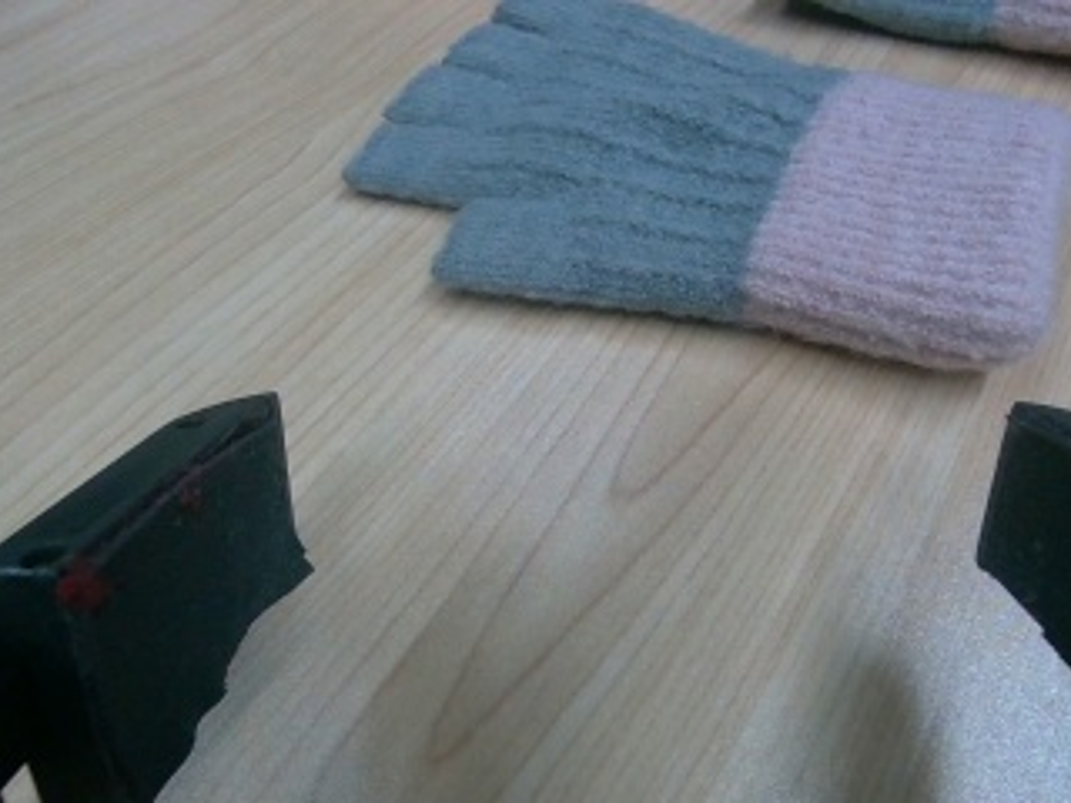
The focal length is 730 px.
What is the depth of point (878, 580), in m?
0.115
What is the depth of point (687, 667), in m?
0.109
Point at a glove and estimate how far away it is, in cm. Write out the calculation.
Position in the image: (684, 175)
Endpoints: (388, 120), (1055, 230)
Span in the image = √((1055 − 388)² + (230 − 120)²) = 676 px
Physical span ≈ 15.3 cm
Depth = focal length × physical span ÷ span in the image = 730 × 15.3 ÷ 676 = 16.5 cm
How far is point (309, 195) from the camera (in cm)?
18.4
